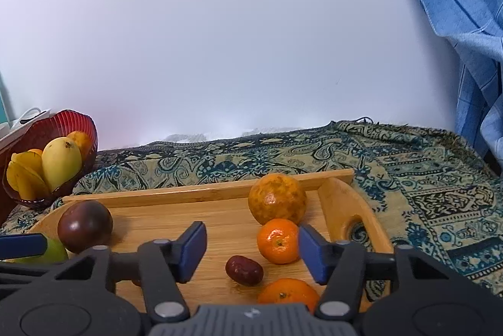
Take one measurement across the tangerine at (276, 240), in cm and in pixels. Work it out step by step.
Actual span ≈ 3.6 cm
Edges: (276, 218), (278, 264)
Apparent span = √((278 − 276)² + (264 − 218)²) = 46 px
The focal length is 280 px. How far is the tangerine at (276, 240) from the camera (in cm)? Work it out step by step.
Depth = focal length × actual span ÷ apparent span = 280 × 3.6 ÷ 46 = 21.9 cm
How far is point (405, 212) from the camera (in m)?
0.26
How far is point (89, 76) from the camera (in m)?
0.56
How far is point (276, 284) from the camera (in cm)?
16.8
